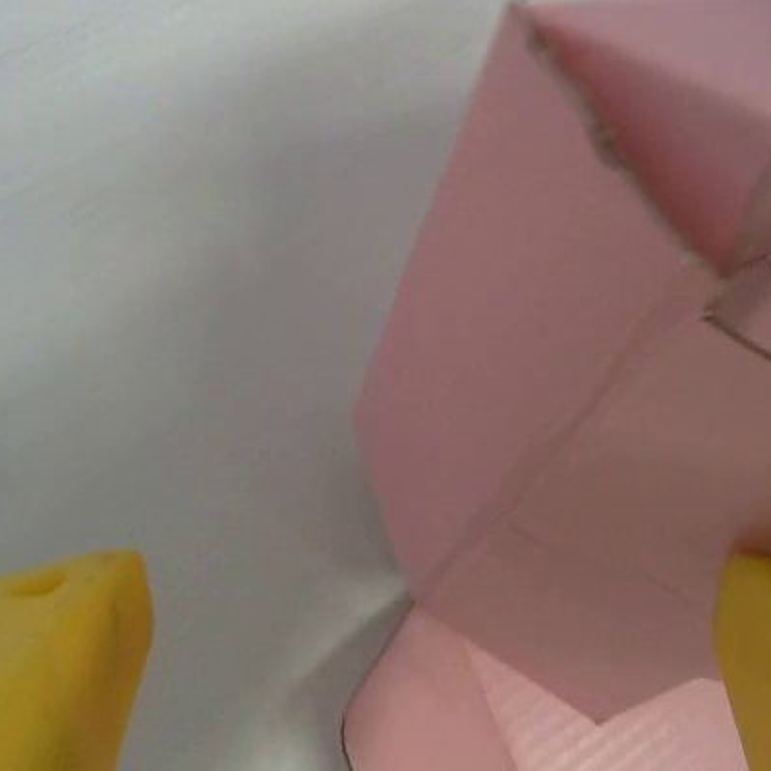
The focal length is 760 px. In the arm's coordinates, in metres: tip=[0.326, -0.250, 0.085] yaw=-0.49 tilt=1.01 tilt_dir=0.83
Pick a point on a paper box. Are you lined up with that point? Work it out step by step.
Paper box: at (594, 414)
Going straight down, the gripper lands at: (302, 638)
Gap right in the picture: about 0.012 m
Gap up in the picture: about 0.016 m
Picture right, in the arm's axes = (cos(yaw), sin(yaw)) = (cos(-0.49), sin(-0.49)) = (0.882, -0.471)
Picture up, in the arm's axes = (-sin(yaw), cos(yaw)) = (0.471, 0.882)
Move = gap right * picture right + gap up * picture up = 0.012 * (0.882, -0.471) + 0.016 * (0.471, 0.882) = (0.018, 0.008) m
New position = tip + move = (0.326, -0.250) + (0.018, 0.008) = (0.344, -0.242) m
Length of the move = sqrt(0.018^2 + 0.008^2) = 0.01970 m
Lined up (within 0.02 m)? 0.01970 < 0.02, so yes
